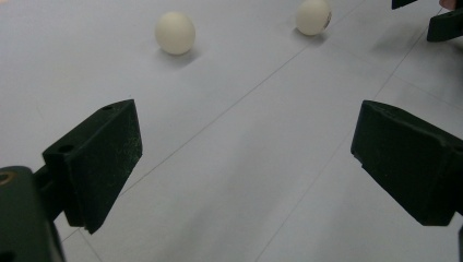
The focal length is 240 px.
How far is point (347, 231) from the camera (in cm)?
15.6
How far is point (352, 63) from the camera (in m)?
0.27
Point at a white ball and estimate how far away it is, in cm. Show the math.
Position in the image: (307, 13)
Opposite edges: (296, 17), (330, 17)
Size in the image = 330 - 296 = 34 px
Actual size ~ 3.7 cm
Distance from the camera = focal length * actual size / size in the image = 240 * 3.7 / 34 = 26.1 cm
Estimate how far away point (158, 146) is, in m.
0.18
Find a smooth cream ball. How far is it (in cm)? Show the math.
Position in the image: (174, 30)
Opposite edges: (155, 33), (194, 33)
Size in the image = 194 - 155 = 39 px
Actual size ~ 3.7 cm
Distance from the camera = focal length * actual size / size in the image = 240 * 3.7 / 39 = 22.8 cm
